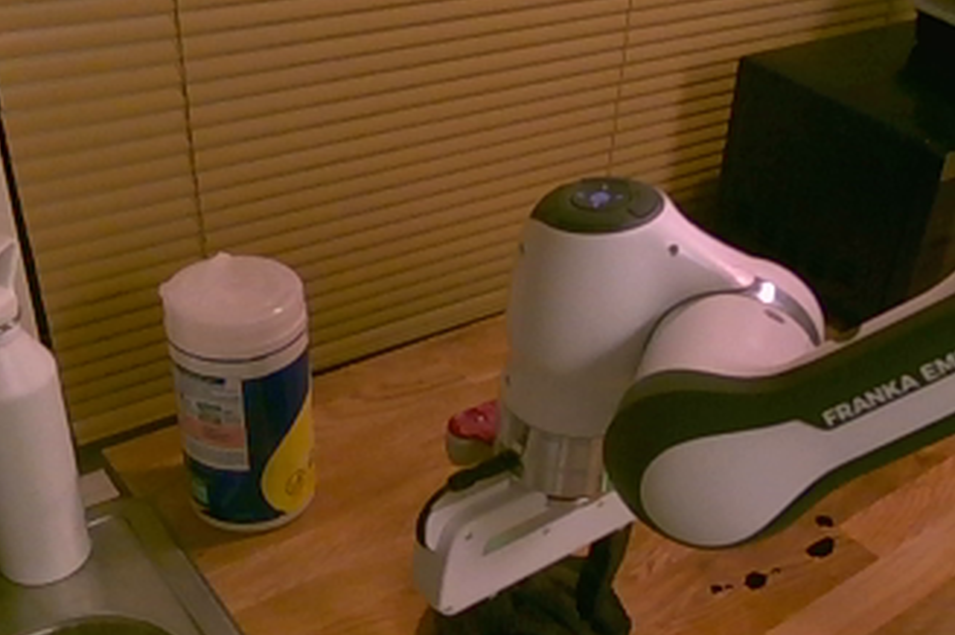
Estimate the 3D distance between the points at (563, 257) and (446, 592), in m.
0.219
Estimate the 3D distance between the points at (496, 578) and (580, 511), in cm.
6.8
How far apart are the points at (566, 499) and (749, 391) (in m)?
0.202
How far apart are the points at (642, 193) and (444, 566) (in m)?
0.243
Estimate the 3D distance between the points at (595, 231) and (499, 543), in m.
0.211
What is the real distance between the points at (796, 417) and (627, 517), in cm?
26.5
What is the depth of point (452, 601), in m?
0.691
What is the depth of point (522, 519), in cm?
69.8
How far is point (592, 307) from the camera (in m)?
0.606
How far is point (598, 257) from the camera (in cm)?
59.4
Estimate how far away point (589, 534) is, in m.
0.750
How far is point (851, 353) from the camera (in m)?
0.512
